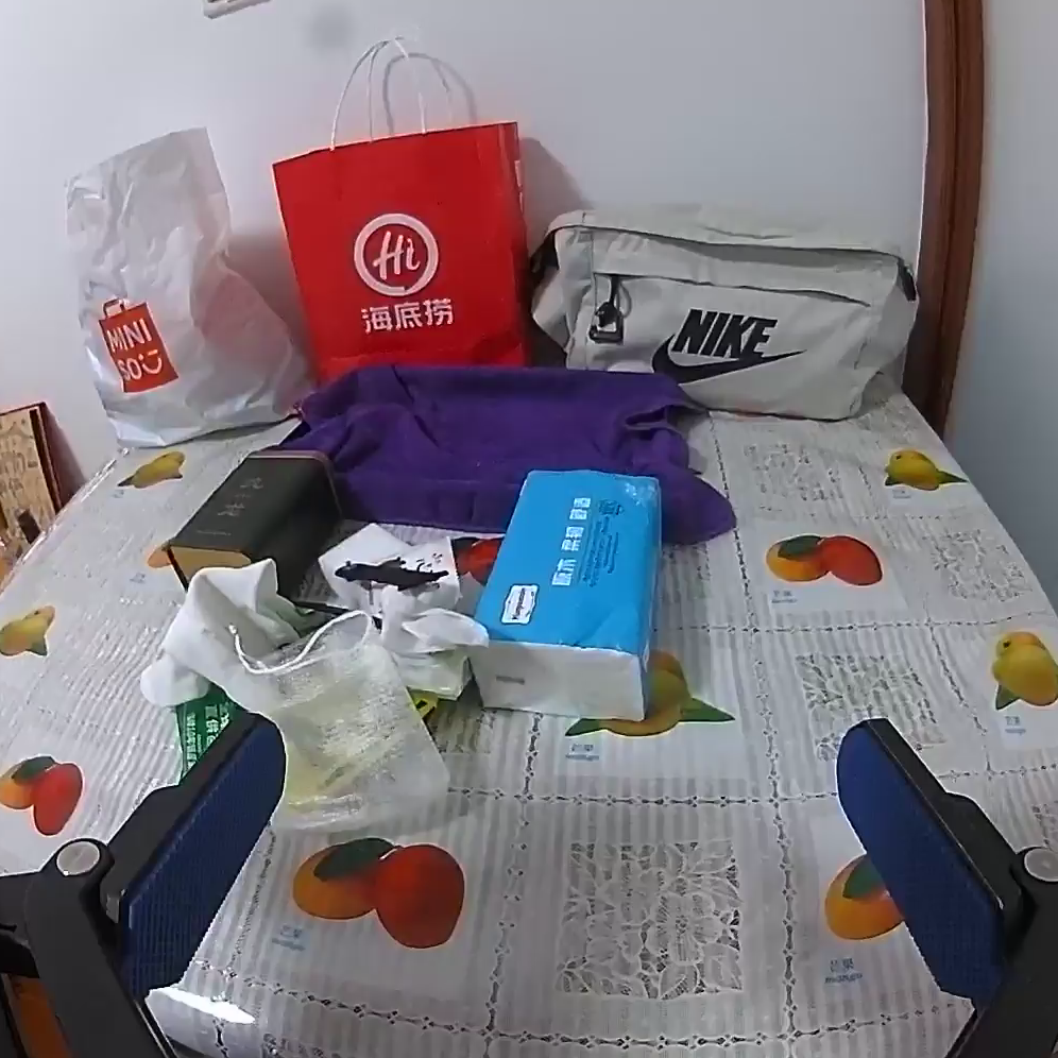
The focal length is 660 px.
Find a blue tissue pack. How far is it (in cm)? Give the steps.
Position in the image: (568, 594)
Edges: (485, 584), (653, 599)
Span in the image = sqrt((653 - 485)^2 + (599 - 584)^2) = 169 px
Real span ≈ 8.9 cm
Depth = focal length * real span / span in the image = 660 * 8.9 / 169 = 34.8 cm
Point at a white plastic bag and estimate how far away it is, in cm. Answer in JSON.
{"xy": [190, 354], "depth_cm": 55.4}
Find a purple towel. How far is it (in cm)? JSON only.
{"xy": [421, 445], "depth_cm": 57.3}
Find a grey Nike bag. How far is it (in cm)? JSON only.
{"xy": [763, 316], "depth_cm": 55.4}
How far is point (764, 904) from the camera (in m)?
0.25
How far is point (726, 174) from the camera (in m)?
0.64
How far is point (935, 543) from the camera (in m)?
0.44
